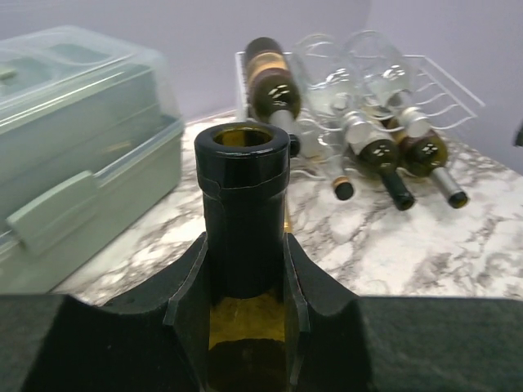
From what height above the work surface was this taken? It's 36 cm up.
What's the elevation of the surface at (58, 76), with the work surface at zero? It's 21 cm up.
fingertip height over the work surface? I'd estimate 24 cm.
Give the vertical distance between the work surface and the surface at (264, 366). It's 24 cm up.
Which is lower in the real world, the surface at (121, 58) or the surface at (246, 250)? It's the surface at (121, 58).
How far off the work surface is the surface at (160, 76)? Its height is 18 cm.
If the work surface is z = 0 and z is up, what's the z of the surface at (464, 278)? It's 0 cm up.
